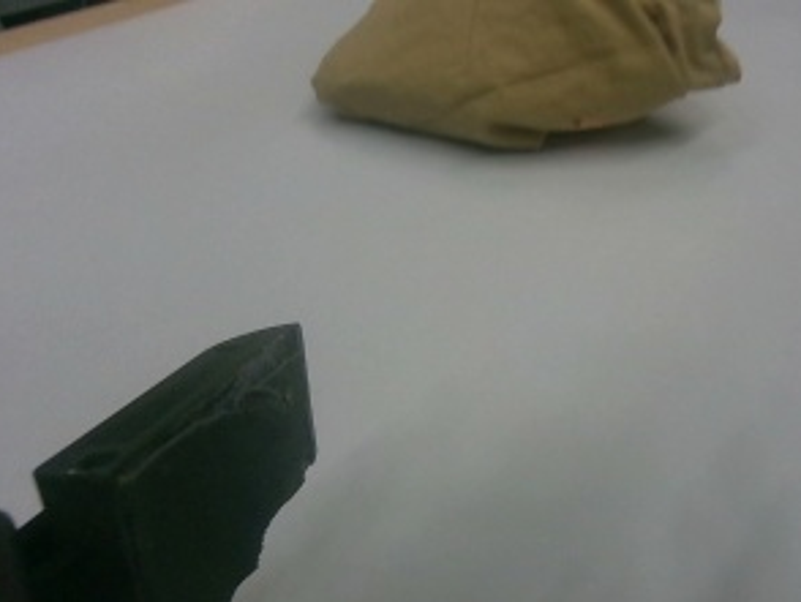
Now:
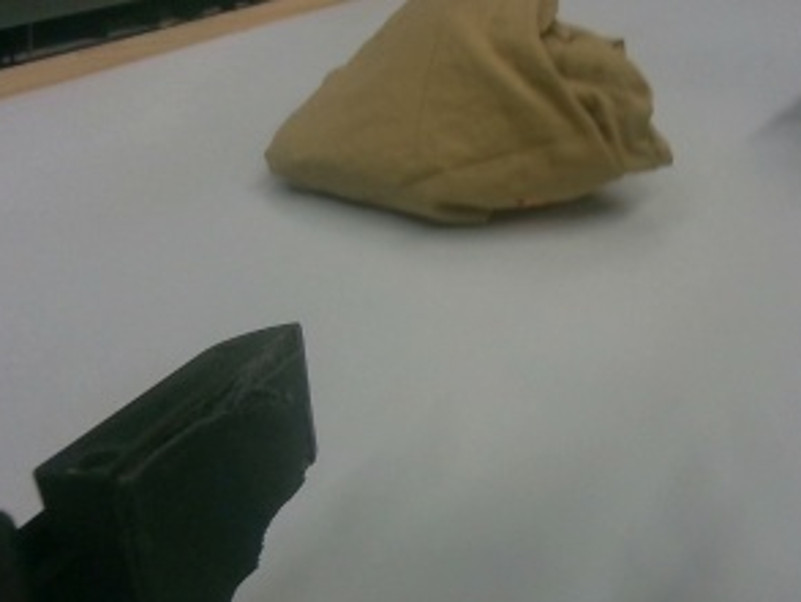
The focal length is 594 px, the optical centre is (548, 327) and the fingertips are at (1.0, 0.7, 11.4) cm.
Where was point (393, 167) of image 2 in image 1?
[444, 86]
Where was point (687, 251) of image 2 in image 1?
[755, 173]
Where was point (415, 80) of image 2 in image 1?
out of view
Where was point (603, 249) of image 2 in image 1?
[663, 176]
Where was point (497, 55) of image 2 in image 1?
out of view
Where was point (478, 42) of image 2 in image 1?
out of view
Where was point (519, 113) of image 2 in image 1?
[577, 23]
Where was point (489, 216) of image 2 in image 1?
[544, 140]
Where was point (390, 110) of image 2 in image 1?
[442, 26]
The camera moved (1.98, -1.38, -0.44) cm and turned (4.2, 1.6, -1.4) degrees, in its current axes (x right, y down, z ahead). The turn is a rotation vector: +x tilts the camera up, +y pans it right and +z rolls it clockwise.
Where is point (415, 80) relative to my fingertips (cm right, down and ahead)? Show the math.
Same point in image 1: out of view, so can't triangulate
Depth by eye ≈ 26.0 cm
Right of the camera = (x − centre x) × depth / focal length = (415 − 548) × 26.0 / 594 = -5.8 cm
Down from the camera = (y − centre y) × depth / focal length = (80 − 327) × 26.0 / 594 = -10.8 cm
Offset = (right, down, depth) − fingertips = (-5.8, -10.8, 26.0) − (1.0, 0.7, 11.4) = (-6.8, -11.5, 14.6) cm
Would the fingertips close on that exact spot? no
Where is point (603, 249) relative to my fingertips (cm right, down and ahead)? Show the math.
Same point in image 1: (663, 176)
Lens distortion: small
Corrected for the turn = (663, 176) rotated by (-4.2, -1.6, 1.4) degrees = (647, 225)
Shift in x = 647 − 603 = 44 px
Pixels from centre = 647 − 548 = 99 px
Depth = (focal length × move right − pixels from centre × move ahead) / shift = (594 × 1.98 − 99 × (-0.44)) / 44 = (1176.12 − (-43.56)) / 44 = 1219.68 / 44 = 27.7 cm
Right of the camera = (x − centre x) × depth / focal length = (603 − 548) × 27.7 / 594 = 2.6 cm
Down from the camera = (y − centre y) × depth / focal length = (249 − 327) × 27.7 / 594 = -3.6 cm
Offset = (right, down, depth) − fingertips = (2.6, -3.6, 27.7) − (1.0, 0.7, 11.4) = (1.6, -4.3, 16.3) cm
Would the fingertips close on that exact spot? no
